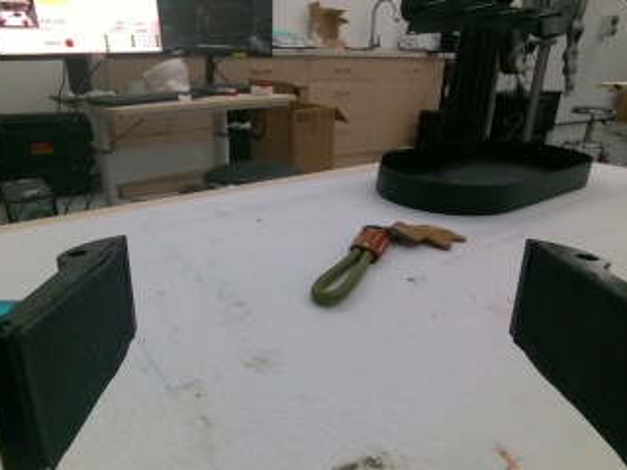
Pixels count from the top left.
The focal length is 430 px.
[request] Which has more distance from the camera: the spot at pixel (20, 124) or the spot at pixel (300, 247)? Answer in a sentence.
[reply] Seen from the camera, of the spot at pixel (300, 247) and the spot at pixel (20, 124) the further one is the spot at pixel (20, 124).
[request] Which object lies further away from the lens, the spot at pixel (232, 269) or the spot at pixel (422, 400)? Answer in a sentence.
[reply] Given the spot at pixel (232, 269) and the spot at pixel (422, 400), the farther one from the lens is the spot at pixel (232, 269).
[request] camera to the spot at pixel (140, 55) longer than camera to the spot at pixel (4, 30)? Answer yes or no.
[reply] Yes
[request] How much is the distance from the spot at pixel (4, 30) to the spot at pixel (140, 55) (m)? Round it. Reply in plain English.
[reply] Straight-line distance, the spot at pixel (4, 30) to the spot at pixel (140, 55): 0.45 meters.
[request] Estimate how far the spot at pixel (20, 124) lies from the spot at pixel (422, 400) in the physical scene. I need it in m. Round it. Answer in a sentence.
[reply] The direct distance between the spot at pixel (422, 400) and the spot at pixel (20, 124) works out to 2.63 meters.
